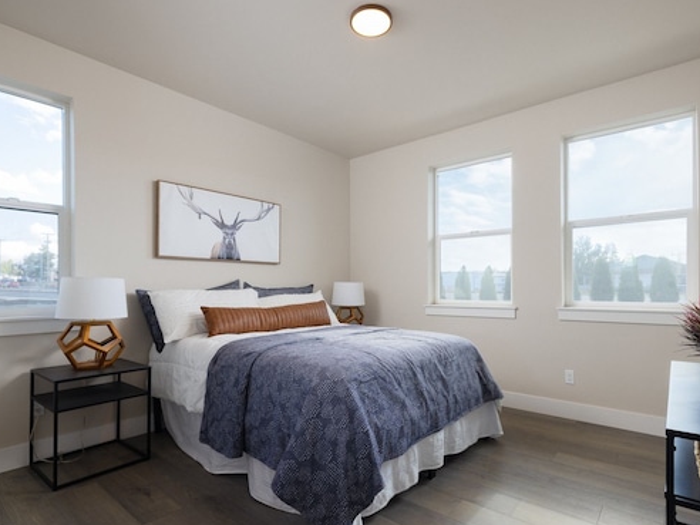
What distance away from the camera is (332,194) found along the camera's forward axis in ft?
15.2

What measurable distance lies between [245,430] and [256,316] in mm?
1097

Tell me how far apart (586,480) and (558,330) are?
132 cm

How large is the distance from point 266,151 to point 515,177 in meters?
2.34

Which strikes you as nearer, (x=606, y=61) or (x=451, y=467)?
(x=451, y=467)

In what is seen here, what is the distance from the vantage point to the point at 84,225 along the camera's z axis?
2.79 metres

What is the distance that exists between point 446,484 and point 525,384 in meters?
1.58

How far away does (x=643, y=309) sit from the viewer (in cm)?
280

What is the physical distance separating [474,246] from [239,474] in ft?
9.18

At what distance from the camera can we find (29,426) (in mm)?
2485

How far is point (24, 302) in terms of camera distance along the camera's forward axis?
262 centimetres

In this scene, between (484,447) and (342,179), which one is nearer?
(484,447)

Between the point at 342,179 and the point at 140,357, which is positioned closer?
the point at 140,357

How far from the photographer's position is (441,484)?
210cm

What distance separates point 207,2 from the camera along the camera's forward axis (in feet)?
7.46

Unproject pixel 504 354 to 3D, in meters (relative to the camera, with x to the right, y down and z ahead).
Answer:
(1.38, 0.83, 3.46)

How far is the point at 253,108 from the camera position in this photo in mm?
3576

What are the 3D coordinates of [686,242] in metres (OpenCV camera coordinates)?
(2.40, -0.14, 2.73)

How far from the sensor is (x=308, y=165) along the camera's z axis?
14.3 ft

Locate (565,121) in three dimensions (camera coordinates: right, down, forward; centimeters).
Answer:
(176, -114, 320)

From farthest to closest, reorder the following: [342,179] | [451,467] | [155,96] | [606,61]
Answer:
[342,179] → [155,96] → [606,61] → [451,467]

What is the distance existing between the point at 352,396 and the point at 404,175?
10.0ft

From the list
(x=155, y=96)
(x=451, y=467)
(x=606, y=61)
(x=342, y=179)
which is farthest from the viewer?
(x=342, y=179)
